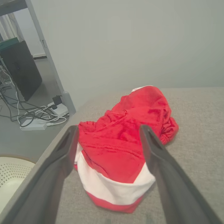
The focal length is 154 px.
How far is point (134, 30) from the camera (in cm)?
58.3
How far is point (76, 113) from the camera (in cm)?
43.8
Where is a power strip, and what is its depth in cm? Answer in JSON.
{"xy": [37, 121], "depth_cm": 110.0}
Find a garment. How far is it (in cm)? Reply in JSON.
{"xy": [124, 146], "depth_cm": 22.3}
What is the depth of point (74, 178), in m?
0.24
